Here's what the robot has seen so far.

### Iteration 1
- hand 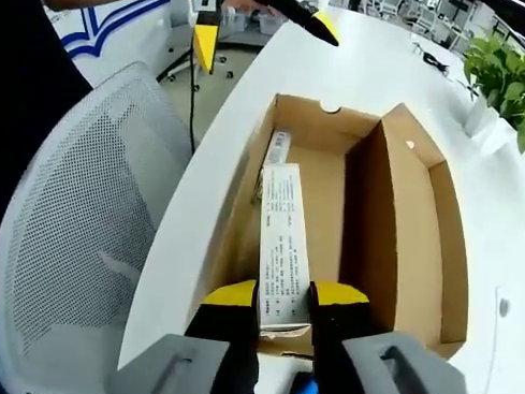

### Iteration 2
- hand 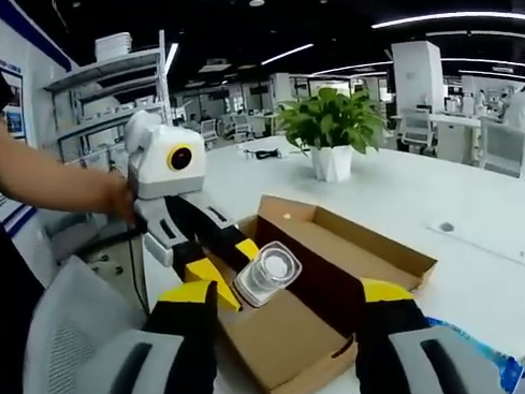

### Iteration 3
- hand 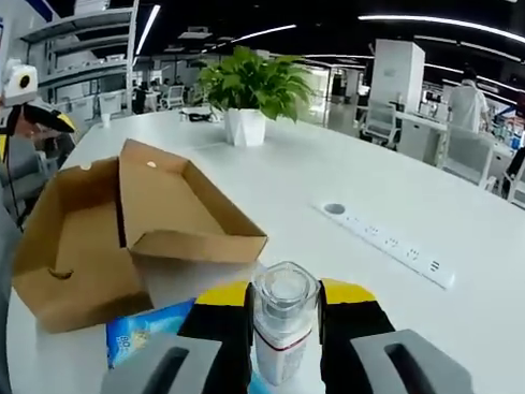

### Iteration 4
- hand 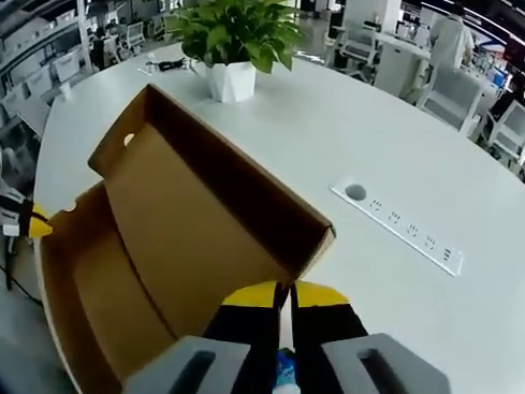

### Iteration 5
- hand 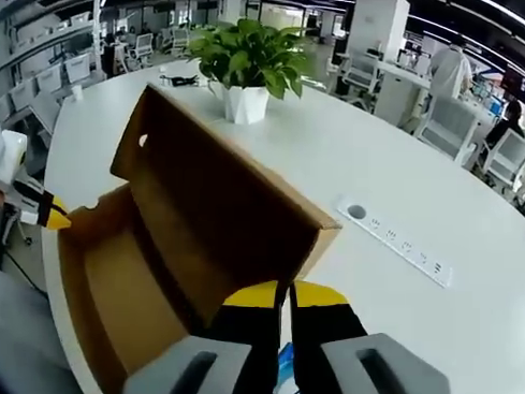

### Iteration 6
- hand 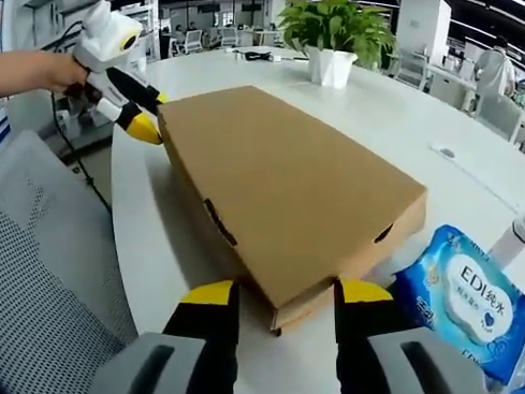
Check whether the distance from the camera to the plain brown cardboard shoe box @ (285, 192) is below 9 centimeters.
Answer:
Nope
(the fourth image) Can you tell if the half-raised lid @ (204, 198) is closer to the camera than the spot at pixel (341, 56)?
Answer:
Yep
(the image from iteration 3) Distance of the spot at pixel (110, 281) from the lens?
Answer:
16.7 centimeters.
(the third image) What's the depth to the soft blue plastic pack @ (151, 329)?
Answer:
The camera is 15.4 centimeters from the soft blue plastic pack @ (151, 329).
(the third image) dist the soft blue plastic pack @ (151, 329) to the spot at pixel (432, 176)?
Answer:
About 78.6 centimeters.
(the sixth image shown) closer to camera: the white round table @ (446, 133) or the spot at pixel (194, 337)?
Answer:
The spot at pixel (194, 337) is the nearer one.
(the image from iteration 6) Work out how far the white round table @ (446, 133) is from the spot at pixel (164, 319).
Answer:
Around 70.5 centimeters, point to point.
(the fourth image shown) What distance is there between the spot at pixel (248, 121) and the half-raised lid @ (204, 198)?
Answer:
That's roughly 39.1 centimeters.
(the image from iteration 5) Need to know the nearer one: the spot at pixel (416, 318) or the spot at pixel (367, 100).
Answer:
The spot at pixel (416, 318) is nearer the lens.
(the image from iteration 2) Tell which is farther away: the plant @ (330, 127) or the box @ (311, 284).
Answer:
The plant is the farther one.
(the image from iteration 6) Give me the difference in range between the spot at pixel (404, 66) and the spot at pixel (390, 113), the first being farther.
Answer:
Approximately 183.0 centimeters.
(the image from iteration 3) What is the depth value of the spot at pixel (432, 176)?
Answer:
Depth: 57.6 centimeters.
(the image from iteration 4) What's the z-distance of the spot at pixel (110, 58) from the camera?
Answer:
It's about 384.0 centimeters away.
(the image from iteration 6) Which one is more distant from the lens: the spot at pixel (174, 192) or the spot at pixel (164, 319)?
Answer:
The spot at pixel (174, 192).
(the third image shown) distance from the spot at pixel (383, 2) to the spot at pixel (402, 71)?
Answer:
About 199.8 centimeters apart.
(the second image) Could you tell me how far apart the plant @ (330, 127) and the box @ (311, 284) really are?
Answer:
roughly 47.6 centimeters
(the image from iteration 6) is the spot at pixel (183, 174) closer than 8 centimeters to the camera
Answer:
Nope
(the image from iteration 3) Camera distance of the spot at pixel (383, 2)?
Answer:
I'd say 230.7 centimeters.
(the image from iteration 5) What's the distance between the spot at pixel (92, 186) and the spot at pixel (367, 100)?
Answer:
Around 331.3 centimeters, point to point.
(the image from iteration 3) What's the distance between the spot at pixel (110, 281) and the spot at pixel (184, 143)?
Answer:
Looks like 67.1 centimeters.
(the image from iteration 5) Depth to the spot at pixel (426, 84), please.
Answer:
The depth is 212.9 centimeters.
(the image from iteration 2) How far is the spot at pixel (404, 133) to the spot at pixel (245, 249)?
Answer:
About 346.4 centimeters, straight-line.
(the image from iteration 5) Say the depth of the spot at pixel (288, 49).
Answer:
Looks like 52.1 centimeters.
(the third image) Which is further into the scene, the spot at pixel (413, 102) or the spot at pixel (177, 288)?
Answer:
The more distant is the spot at pixel (413, 102).
